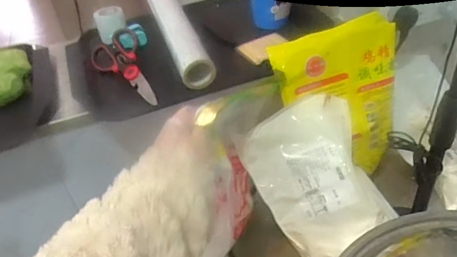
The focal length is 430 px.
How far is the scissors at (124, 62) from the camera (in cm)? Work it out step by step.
Opposite edges: (127, 27), (152, 105)
Actual size parallel to the image plane ≈ 12.7 cm
Apparent size = √((152 − 127)² + (105 − 27)²) = 82 px
Depth = focal length × actual size ÷ apparent size = 430 × 12.7 ÷ 82 = 66.6 cm
